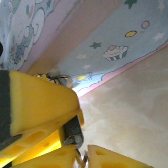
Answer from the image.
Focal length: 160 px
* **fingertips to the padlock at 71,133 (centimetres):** 1.3
